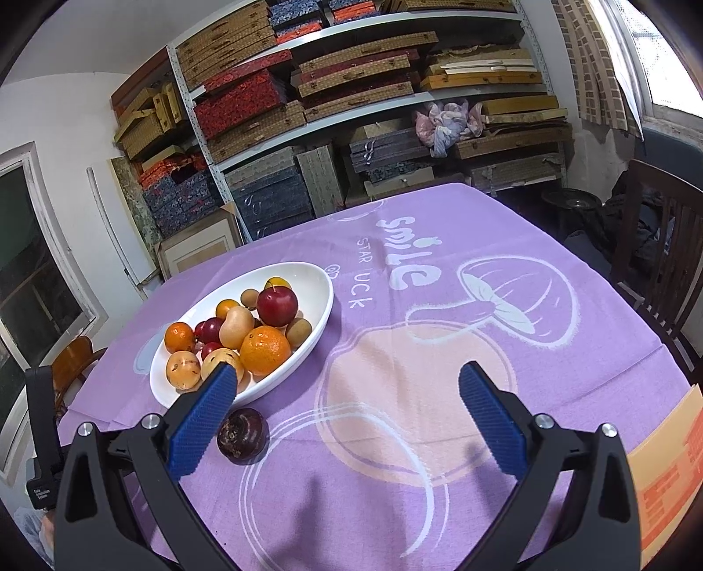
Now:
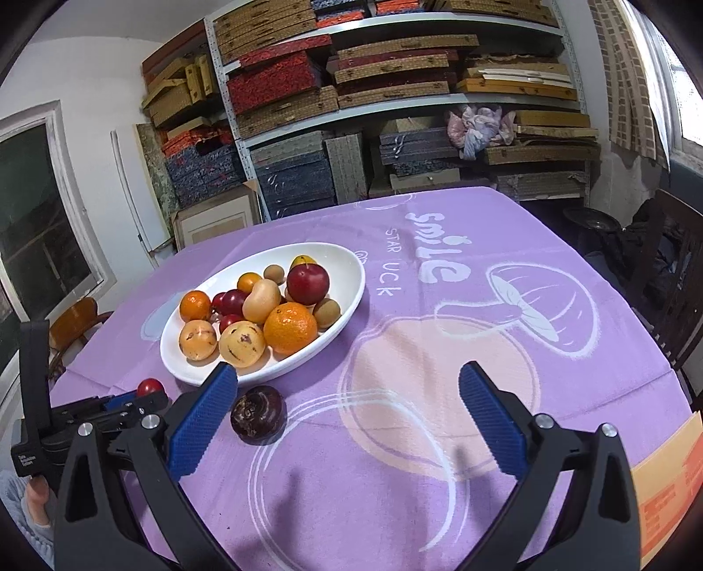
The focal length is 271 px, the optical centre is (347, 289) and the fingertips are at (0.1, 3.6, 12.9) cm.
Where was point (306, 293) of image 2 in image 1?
[275, 316]
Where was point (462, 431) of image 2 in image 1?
[437, 436]
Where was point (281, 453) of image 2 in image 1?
[267, 470]
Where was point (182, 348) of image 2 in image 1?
[169, 379]
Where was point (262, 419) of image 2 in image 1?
[245, 440]
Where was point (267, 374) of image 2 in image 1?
[246, 397]
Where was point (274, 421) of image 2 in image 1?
[256, 441]
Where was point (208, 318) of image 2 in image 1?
[192, 347]
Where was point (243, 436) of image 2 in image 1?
[230, 457]
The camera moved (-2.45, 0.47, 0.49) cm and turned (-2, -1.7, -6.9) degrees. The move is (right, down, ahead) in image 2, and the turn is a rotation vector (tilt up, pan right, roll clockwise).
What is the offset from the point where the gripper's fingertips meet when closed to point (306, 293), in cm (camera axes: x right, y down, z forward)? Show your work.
In image 1: (275, 316)
Lens distortion: too large to triangulate
Depth ~ 24.2 cm
Right of the camera = (x - centre x) * depth / focal length = (306 - 347) * 24.2 / 271 = -3.7 cm
Down from the camera = (y - centre y) * depth / focal length = (293 - 289) * 24.2 / 271 = 0.4 cm
From the fingertips = (right, down, depth) - fingertips = (-3.7, 0.4, 24.2) - (0.1, 3.6, 12.9) = (-3.8, -3.2, 11.3) cm
Between the fingers? no
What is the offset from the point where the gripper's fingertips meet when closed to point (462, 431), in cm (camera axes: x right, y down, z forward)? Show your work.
In image 1: (437, 436)
Lens distortion: too large to triangulate
Depth ~ 15.1 cm
Right of the camera ~ 7.7 cm
Down from the camera ~ 9.5 cm
From the fingertips = (right, down, depth) - fingertips = (7.7, 9.5, 15.1) - (0.1, 3.6, 12.9) = (7.6, 5.9, 2.2) cm
Between the fingers? no
